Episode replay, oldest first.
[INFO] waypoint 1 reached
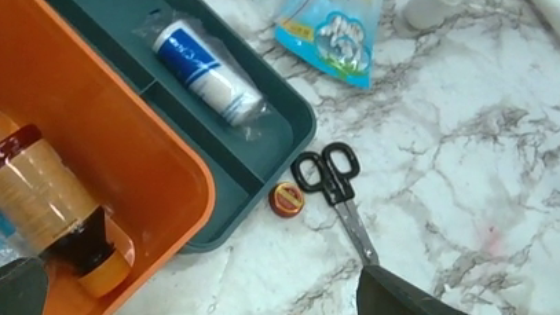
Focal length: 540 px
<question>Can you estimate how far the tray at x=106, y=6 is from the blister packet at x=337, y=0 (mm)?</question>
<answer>Roughly 204 millimetres in a straight line.</answer>
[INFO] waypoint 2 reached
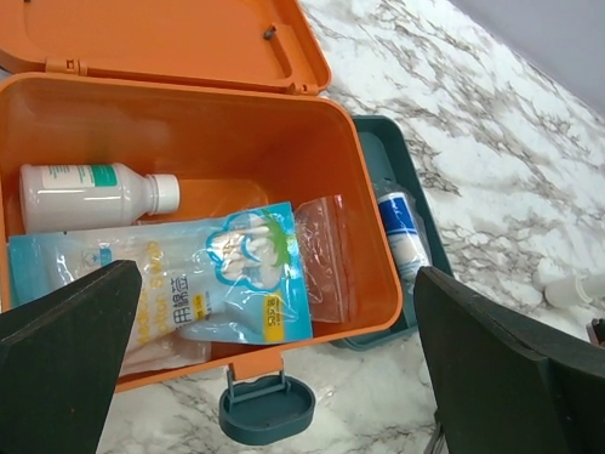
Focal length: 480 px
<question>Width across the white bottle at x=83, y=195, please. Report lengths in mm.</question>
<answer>Something like 42 millimetres.</answer>
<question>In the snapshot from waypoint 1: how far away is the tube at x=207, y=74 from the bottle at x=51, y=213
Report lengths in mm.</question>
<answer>It's about 160 millimetres.</answer>
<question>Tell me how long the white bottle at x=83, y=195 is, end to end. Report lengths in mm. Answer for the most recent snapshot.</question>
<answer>Around 100 millimetres, longest side.</answer>
